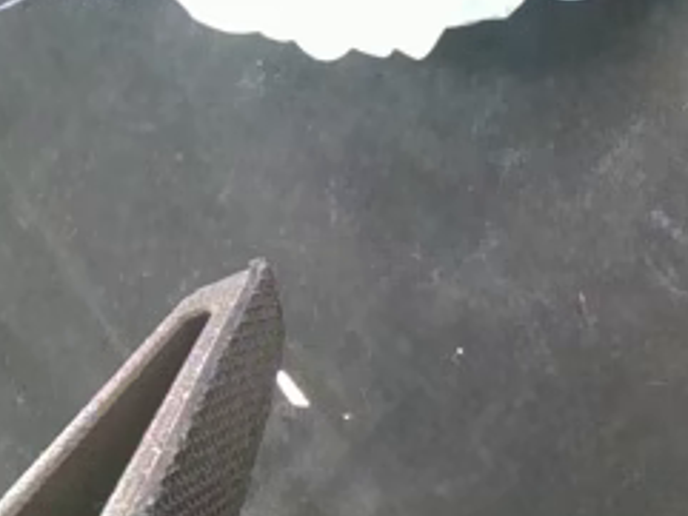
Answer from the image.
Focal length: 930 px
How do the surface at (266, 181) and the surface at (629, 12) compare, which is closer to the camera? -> The surface at (629, 12)
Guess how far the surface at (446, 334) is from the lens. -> Around 0.284 m
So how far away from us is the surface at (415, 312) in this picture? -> Around 0.291 m
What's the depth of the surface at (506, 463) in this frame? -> Around 0.268 m
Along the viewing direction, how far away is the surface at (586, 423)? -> Around 0.256 m
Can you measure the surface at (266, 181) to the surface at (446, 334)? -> Around 0.085 m
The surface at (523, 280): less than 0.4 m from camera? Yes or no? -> Yes
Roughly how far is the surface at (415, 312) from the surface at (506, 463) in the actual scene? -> Around 0.055 m
